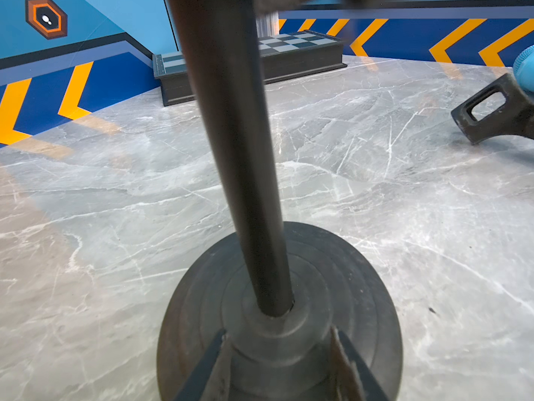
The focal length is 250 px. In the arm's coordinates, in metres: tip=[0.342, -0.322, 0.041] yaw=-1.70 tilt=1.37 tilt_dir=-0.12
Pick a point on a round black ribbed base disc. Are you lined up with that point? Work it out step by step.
Round black ribbed base disc: pixel (279, 394)
Spot straight below the gripper: (282, 350)
Offset right in the picture ≈ -0.001 m
Offset up in the picture ≈ -0.013 m
Picture right, in the arm's axes = (cos(yaw), sin(yaw)) = (cos(-1.70), sin(-1.70)) = (-0.129, -0.992)
Picture up, in the arm's axes = (-sin(yaw), cos(yaw)) = (0.992, -0.129)
Move = offset right * picture right + offset up * picture up = -0.001 * (-0.129, -0.992) + (-0.013) * (0.992, -0.129) = (-0.013, 0.003) m
Target = tip + move = (0.342, -0.322) + (-0.013, 0.003) = (0.329, -0.319) m
Distance to move = sqrt((-0.013)^2 + 0.003^2) = 0.013 m
Lined up (within 0.02 m)? 0.013 < 0.02, so yes
